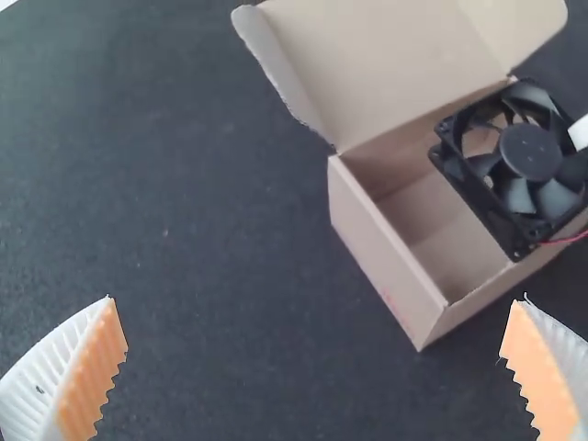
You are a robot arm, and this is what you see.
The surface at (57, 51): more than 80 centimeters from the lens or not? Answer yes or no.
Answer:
no
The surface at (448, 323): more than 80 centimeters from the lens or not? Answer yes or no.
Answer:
no
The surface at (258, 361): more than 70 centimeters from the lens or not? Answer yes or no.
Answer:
no
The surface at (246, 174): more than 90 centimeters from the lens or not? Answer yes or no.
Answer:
no
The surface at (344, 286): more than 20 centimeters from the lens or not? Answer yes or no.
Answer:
yes
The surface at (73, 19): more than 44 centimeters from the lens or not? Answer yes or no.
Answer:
yes
